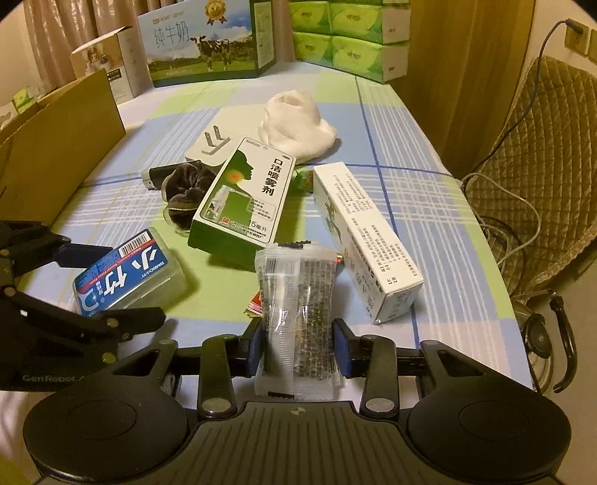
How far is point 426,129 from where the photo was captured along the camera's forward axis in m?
0.68

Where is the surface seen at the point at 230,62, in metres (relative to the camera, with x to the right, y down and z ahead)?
(-0.136, -0.397, 0.453)

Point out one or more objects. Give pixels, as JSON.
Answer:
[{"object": "clear crinkled sachet", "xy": [297, 299]}]

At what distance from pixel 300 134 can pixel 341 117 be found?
116 millimetres

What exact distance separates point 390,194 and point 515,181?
0.57 meters

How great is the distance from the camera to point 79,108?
252 millimetres

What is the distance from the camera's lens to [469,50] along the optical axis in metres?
0.46

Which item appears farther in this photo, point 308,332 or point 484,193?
point 484,193

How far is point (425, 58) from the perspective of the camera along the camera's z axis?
504 mm

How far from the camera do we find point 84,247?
6.37 inches

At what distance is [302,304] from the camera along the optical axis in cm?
13.1

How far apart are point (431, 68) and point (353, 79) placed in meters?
0.27

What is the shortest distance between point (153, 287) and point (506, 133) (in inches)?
32.93

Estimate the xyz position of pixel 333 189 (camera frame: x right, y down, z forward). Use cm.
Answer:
(2.7, -5.0, 20.0)

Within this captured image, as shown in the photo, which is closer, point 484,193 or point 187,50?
point 187,50

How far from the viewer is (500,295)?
18.0cm

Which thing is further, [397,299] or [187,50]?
[187,50]

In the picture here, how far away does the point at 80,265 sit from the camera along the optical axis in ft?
0.53
